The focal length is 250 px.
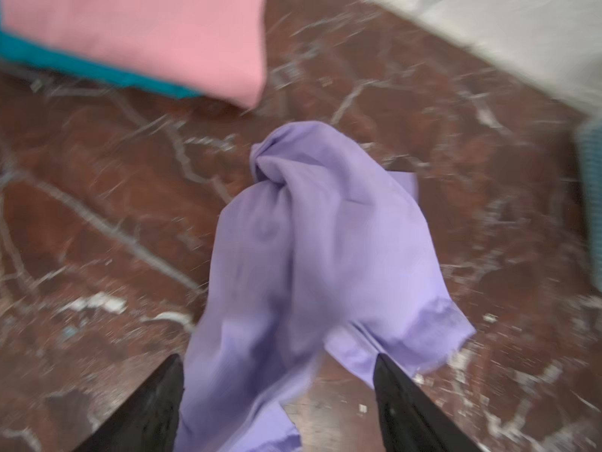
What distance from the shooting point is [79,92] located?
0.242 m

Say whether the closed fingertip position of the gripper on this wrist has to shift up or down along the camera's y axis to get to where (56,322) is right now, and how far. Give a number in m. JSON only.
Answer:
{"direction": "down", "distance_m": 0.033}

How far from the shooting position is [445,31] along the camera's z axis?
18.04 inches

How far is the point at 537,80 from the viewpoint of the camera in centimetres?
50.5

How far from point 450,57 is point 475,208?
9.15 inches

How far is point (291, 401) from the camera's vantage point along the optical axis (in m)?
0.275

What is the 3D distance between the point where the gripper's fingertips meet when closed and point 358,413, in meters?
0.268

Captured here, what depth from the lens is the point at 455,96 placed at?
424mm

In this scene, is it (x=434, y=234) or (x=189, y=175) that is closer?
(x=189, y=175)

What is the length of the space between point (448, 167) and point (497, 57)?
0.261m

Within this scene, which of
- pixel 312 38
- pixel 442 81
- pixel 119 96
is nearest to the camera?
pixel 119 96

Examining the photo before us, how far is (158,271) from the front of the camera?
0.247m

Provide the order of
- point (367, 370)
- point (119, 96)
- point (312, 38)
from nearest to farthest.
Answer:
point (367, 370) → point (119, 96) → point (312, 38)

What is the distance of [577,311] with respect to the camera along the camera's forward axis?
45.1 centimetres

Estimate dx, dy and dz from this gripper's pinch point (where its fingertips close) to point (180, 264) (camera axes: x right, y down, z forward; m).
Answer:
(-0.117, -0.012, 0.161)

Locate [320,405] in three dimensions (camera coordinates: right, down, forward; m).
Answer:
(0.020, 0.188, 0.287)

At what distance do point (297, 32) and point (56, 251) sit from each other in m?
0.370

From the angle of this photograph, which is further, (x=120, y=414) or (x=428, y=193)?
(x=428, y=193)

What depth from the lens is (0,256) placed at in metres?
0.203

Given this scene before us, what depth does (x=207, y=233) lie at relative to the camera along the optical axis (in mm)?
268

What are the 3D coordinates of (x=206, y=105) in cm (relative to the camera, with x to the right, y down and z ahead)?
(-11.1, -13.1, 28.6)

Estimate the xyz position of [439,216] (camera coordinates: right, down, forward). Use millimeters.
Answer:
(194, -13, 381)

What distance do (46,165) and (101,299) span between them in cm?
13.4

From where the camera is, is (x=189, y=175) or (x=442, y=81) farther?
(x=442, y=81)

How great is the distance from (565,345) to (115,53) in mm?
692

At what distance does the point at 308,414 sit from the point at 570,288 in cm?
47.1

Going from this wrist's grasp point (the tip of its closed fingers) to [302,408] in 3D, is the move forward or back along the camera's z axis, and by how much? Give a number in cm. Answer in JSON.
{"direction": "forward", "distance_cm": 18.6}
